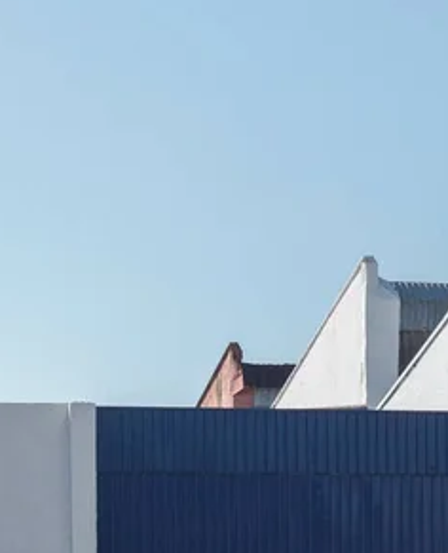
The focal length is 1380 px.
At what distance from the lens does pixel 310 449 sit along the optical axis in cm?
1016

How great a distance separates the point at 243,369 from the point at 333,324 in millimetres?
8971

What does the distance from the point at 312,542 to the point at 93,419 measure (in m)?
1.84

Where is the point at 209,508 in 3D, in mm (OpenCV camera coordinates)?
(-105, 1687, 10126)

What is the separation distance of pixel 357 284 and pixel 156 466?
417 inches

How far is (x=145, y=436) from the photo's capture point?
10.0m

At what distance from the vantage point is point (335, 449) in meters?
10.2

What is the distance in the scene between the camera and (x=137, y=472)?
32.9 feet

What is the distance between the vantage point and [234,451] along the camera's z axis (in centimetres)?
1012

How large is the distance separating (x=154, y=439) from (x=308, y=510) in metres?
1.24

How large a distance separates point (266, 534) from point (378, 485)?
90 centimetres

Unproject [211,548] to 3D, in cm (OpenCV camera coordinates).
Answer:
(-9, 198, 1014)

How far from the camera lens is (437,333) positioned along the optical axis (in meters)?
14.1

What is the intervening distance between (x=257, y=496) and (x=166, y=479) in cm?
68

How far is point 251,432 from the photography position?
33.2 feet

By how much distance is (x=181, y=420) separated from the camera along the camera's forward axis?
10062 millimetres

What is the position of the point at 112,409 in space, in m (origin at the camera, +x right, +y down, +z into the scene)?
(-0.80, 0.96, 10.01)

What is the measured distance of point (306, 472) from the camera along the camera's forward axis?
10166mm
